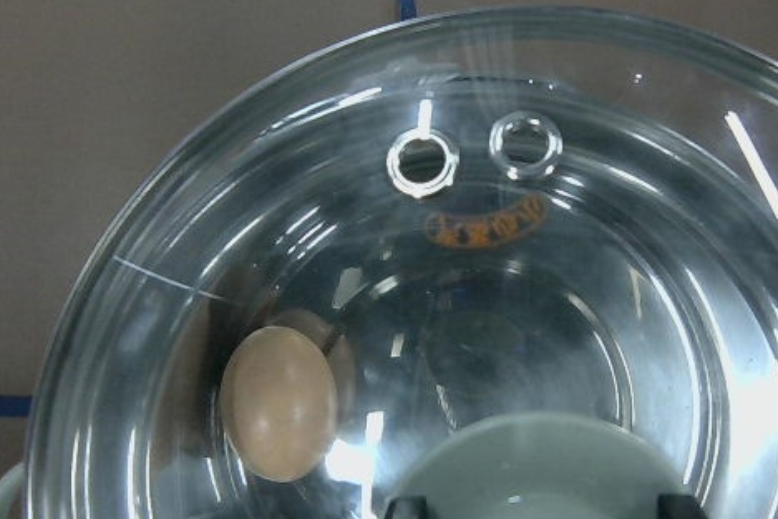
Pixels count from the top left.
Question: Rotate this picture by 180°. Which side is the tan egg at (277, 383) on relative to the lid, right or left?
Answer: right

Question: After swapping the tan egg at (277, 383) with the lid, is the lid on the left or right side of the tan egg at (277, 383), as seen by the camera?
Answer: left

